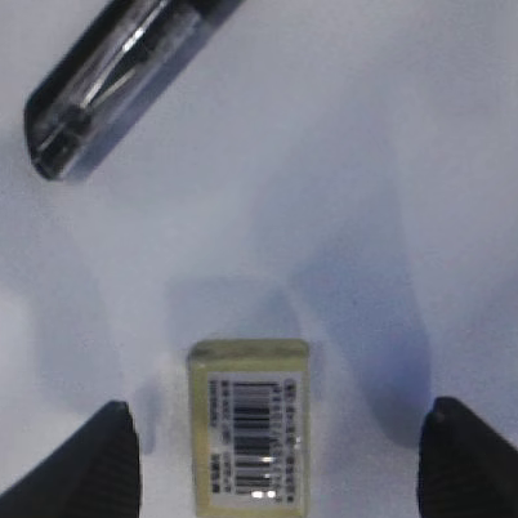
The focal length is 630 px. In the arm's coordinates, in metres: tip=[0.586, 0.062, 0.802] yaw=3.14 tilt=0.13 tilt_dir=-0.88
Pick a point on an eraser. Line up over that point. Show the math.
Eraser: at (250, 429)
Spot straight below the gripper: (276, 416)
Error right in the picture ~ -0.005 m
Error up in the picture ~ 0.002 m
Picture right, in the arm's axes = (cos(yaw), sin(yaw)) = (cos(3.14), sin(3.14)) = (-1.000, 0.002)
Picture up, in the arm's axes = (-sin(yaw), cos(yaw)) = (-0.002, -1.000)
Move = error right * picture right + error up * picture up = -0.005 * (-1.000, 0.002) + 0.002 * (-0.002, -1.000) = (0.005, -0.002) m
Target = tip + move = (0.586, 0.062) + (0.005, -0.002) = (0.591, 0.060) m
Length of the move = sqrt(0.005**2 + (-0.002)**2) = 0.005 m
Lined up before moving (within 0.02 m)? 0.005 < 0.02, so yes
